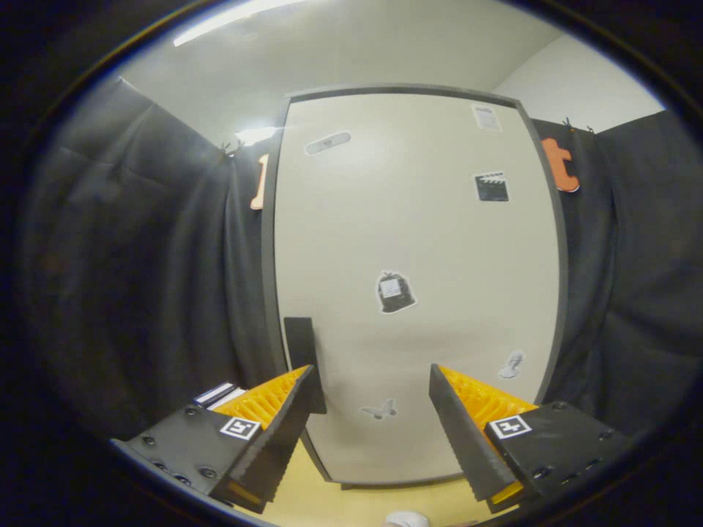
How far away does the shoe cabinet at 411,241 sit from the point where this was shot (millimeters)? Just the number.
234
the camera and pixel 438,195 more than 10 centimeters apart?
yep
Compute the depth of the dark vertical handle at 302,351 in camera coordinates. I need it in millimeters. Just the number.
238
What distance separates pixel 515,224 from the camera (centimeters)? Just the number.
21.6
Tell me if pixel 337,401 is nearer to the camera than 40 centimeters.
yep
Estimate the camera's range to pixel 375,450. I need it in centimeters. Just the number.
23.2
